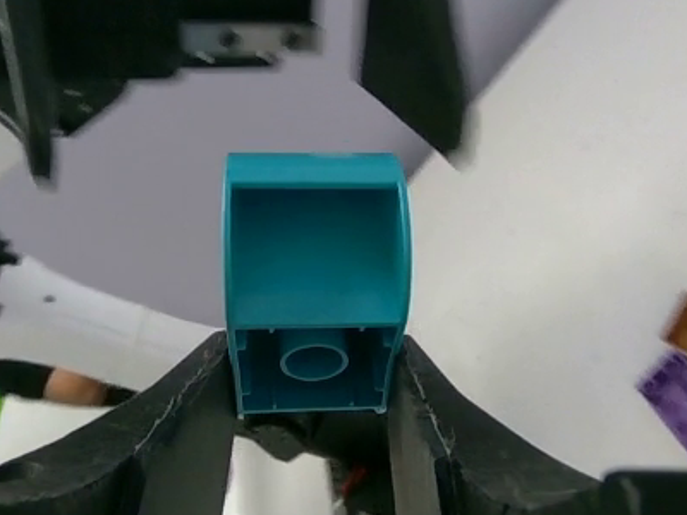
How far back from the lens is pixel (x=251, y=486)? 79.2 centimetres
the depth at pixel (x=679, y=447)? 36.1 centimetres
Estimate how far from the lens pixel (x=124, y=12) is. 18.9 centimetres
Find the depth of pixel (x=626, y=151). 47.9 centimetres
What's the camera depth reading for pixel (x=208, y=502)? 10.7 centimetres
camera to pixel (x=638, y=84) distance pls 49.4 centimetres
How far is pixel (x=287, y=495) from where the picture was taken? 71.5 centimetres
